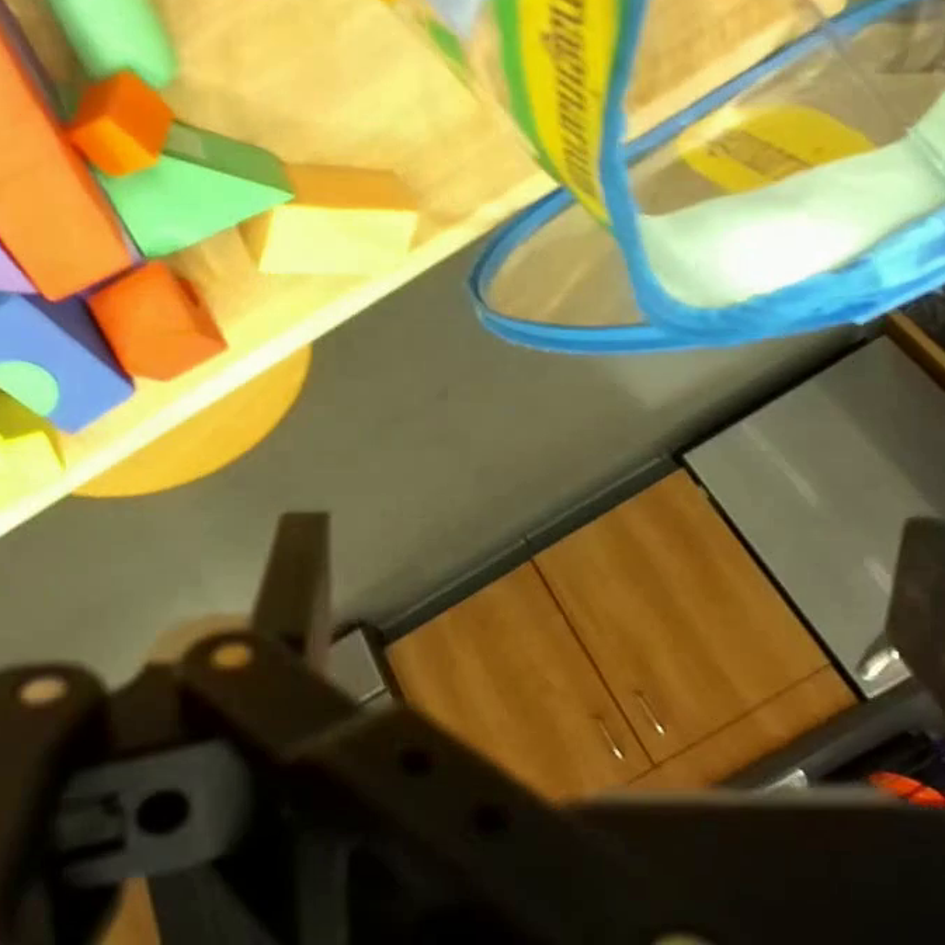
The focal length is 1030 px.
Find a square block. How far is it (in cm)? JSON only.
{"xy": [122, 114], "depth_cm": 38.1}
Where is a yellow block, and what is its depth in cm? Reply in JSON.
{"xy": [341, 230], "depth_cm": 48.2}
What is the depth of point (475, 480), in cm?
235.0
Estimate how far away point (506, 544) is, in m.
2.579
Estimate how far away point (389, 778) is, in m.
0.088
